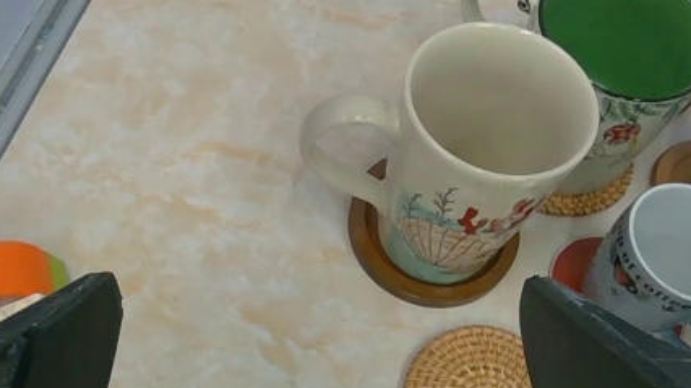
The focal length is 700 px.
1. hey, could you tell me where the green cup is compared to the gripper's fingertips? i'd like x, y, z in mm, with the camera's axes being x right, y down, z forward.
(183, -134, 276)
